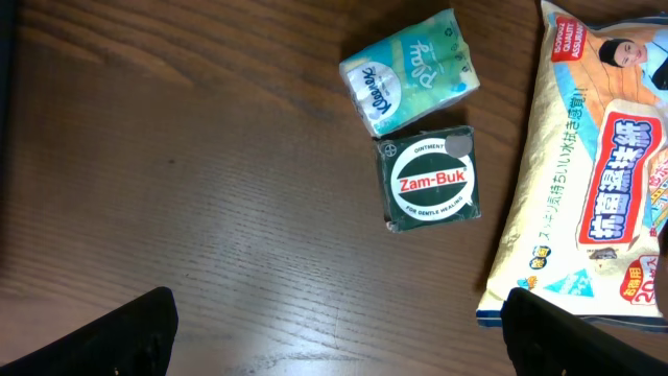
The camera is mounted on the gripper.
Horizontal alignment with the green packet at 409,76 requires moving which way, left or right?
right

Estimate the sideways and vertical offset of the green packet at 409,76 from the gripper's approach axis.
right 0.044m, up 0.043m

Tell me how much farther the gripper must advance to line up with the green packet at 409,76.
0.142m

